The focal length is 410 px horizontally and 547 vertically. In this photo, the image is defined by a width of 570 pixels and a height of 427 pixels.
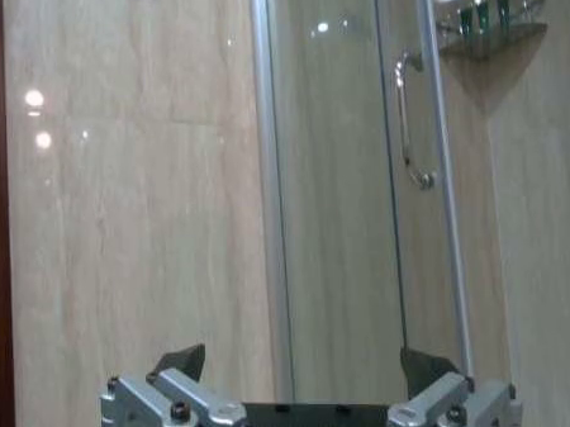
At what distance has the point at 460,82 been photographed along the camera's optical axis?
1.343 m

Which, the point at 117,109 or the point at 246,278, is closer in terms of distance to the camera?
the point at 117,109

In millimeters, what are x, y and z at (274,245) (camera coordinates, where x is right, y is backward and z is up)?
(-24, -927, -53)

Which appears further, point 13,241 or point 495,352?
point 495,352

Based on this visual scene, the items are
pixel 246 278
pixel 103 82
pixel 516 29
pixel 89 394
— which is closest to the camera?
pixel 89 394

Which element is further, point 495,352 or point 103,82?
point 495,352

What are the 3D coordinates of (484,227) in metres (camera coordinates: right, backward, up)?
(0.643, -1.326, -0.034)

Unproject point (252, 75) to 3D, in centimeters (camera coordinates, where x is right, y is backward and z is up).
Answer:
(-7.6, -97.8, 24.5)

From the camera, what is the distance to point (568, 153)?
1.177 m

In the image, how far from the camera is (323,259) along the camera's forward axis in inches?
32.05

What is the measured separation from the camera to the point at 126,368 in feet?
2.583

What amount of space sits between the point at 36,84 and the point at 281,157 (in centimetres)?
49.8

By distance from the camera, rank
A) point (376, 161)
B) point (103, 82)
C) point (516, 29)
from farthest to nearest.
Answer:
point (516, 29) → point (103, 82) → point (376, 161)

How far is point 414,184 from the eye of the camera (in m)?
0.617

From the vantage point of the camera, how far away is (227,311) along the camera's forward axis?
0.890 metres

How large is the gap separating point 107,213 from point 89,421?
29.0cm

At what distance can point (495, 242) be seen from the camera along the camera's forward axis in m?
1.334

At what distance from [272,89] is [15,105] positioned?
516mm

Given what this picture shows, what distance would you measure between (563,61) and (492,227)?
1.354 ft

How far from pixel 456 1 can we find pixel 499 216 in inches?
21.62

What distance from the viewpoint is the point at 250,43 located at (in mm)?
985

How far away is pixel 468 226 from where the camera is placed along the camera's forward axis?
127.1 centimetres

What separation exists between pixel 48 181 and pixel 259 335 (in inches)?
18.89
